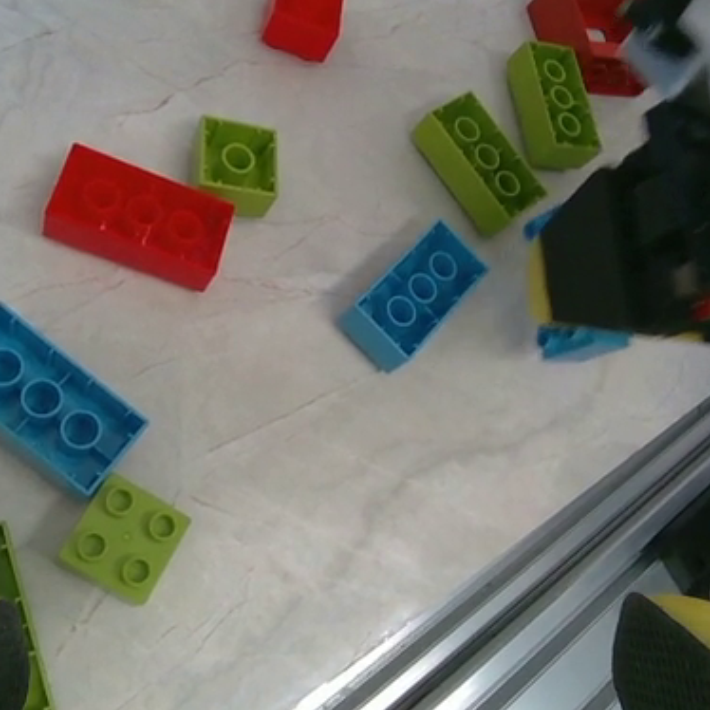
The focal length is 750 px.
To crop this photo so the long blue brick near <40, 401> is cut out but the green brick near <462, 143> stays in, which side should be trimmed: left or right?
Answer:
left
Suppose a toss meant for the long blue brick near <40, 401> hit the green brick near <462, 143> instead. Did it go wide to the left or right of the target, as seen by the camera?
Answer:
right
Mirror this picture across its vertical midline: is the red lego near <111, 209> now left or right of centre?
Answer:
right
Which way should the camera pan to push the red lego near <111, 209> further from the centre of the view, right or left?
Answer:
right
